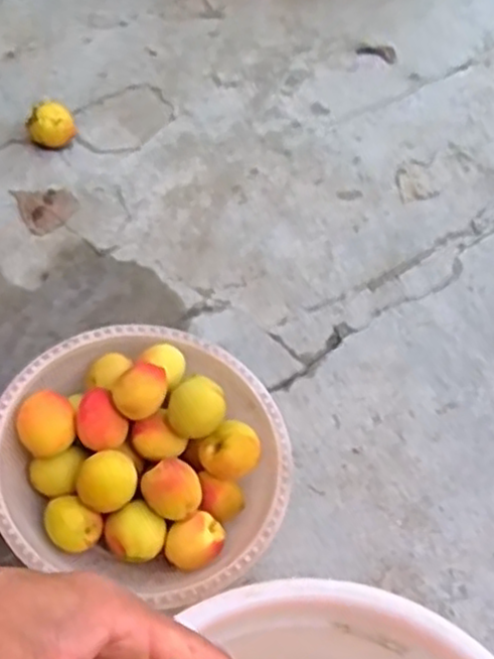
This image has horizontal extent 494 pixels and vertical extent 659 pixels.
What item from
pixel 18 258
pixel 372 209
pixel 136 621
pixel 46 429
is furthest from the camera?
pixel 372 209

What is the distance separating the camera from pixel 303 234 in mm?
937

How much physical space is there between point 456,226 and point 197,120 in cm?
35.1

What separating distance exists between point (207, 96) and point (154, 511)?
0.61 meters

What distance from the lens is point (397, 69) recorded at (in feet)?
3.68

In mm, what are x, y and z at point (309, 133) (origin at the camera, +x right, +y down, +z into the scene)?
(74, -244, 1030)

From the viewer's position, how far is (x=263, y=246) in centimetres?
91.7

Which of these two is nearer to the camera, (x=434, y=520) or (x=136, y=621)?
(x=136, y=621)

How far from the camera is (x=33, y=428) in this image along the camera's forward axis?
0.64 metres

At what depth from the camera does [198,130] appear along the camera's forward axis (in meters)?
1.00

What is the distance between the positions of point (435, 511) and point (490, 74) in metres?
0.65

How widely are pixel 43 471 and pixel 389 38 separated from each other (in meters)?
0.81

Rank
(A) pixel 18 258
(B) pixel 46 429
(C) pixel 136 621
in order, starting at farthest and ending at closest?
(A) pixel 18 258, (B) pixel 46 429, (C) pixel 136 621

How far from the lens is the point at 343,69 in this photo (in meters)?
1.10

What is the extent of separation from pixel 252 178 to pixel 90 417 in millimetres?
441

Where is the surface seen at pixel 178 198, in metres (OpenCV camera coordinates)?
(-0.088, -0.156, 0.937)

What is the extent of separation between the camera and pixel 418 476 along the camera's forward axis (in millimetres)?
778

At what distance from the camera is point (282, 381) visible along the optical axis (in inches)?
32.30

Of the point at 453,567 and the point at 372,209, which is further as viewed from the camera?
the point at 372,209

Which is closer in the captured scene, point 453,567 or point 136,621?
point 136,621

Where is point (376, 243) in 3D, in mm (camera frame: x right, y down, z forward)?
(151, -96, 948)

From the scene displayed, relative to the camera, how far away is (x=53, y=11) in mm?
1074

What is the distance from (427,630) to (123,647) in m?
0.40
